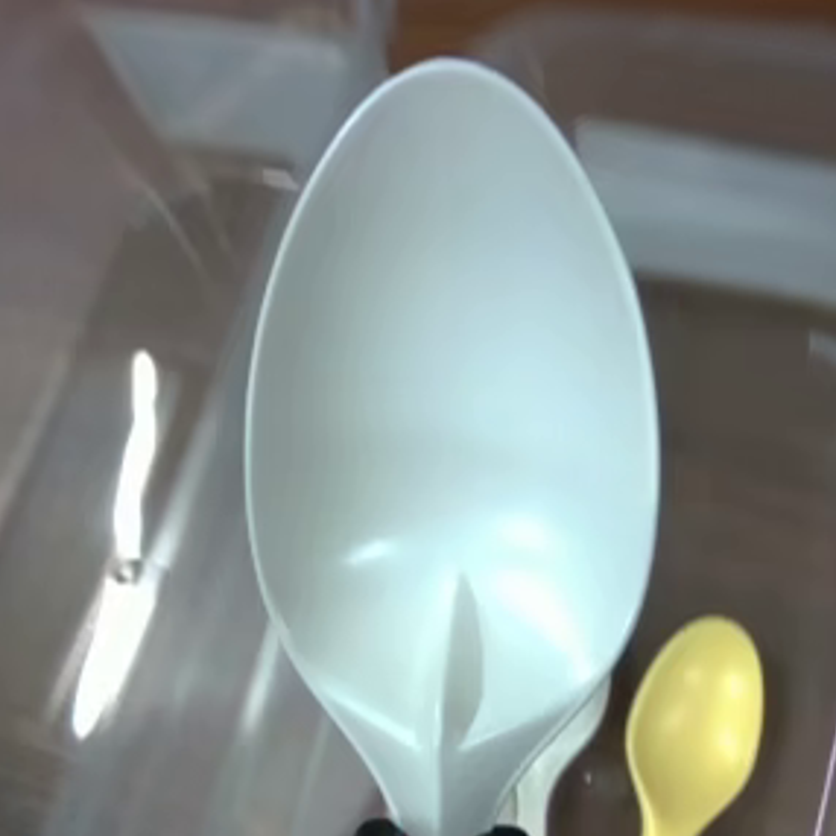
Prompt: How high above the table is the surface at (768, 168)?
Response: Its height is 5.1 centimetres.

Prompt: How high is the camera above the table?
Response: It's 27.7 centimetres up.

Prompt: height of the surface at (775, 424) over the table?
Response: It's 0.0 centimetres up.

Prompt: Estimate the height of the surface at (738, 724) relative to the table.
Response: Its height is 1.5 centimetres.

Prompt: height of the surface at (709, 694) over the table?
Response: Its height is 1.7 centimetres.

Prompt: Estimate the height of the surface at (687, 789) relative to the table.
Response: It's 1.5 centimetres up.

